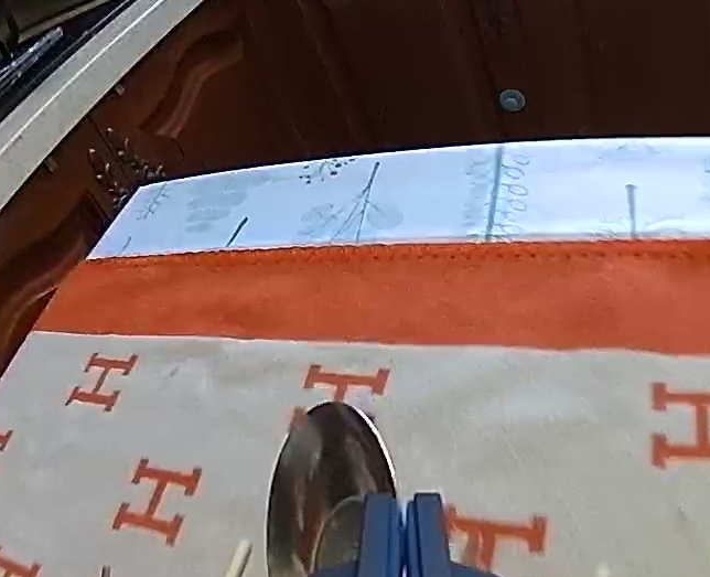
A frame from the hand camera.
Of the pair the spot at pixel [241, 394] and the large metal spoon at [325, 493], the one farther out is the spot at pixel [241, 394].
For the spot at pixel [666, 238] versus the spot at pixel [73, 238], the deeper object is the spot at pixel [73, 238].
The spot at pixel [125, 472] is at a depth of 34.8 centimeters.
The distance between the lens and the spot at pixel [221, 509] is 31.0 centimeters.
From the look of it, the spot at pixel [621, 218] is 36.3 centimeters from the camera.
The distance between the camera and the spot at pixel [646, 267] comes out to 32.5 centimeters.
